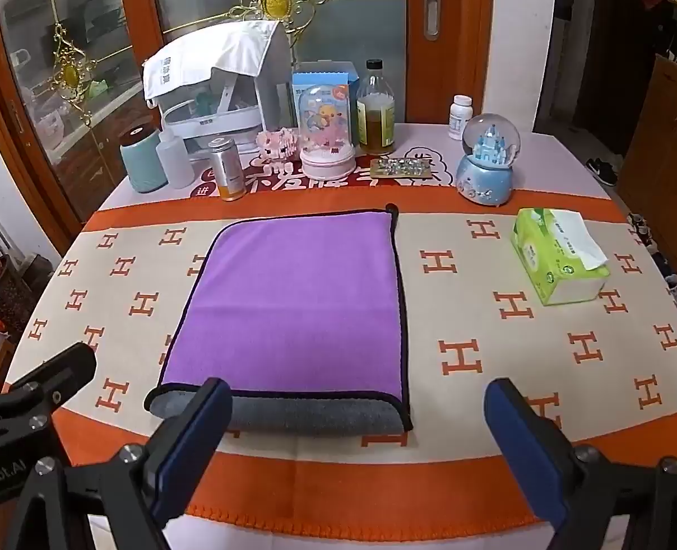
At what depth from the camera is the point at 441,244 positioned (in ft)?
1.603

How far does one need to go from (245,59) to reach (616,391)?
0.802 meters

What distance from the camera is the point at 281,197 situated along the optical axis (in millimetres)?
601

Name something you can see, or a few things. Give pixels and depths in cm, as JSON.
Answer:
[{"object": "green tissue pack", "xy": [559, 259], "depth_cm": 37.1}, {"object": "snow globe", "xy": [488, 161], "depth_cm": 50.3}]

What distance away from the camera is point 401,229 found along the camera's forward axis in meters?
0.517

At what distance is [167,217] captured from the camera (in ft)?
1.969

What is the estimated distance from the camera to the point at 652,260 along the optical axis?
42.7cm

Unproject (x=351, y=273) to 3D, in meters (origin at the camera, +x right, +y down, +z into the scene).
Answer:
(0.017, -0.003, 0.456)

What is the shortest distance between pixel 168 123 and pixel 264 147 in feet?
0.820

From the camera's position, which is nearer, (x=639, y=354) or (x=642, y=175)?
(x=639, y=354)

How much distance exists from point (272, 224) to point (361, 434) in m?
0.351

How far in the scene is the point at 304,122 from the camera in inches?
23.43

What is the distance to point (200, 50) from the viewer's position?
54.3 centimetres

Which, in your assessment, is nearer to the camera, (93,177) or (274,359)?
(274,359)

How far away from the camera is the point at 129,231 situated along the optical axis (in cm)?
58.9

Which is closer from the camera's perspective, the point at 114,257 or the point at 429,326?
the point at 429,326

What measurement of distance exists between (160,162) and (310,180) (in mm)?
346

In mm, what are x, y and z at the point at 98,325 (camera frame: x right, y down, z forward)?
(-376, 74, 437)
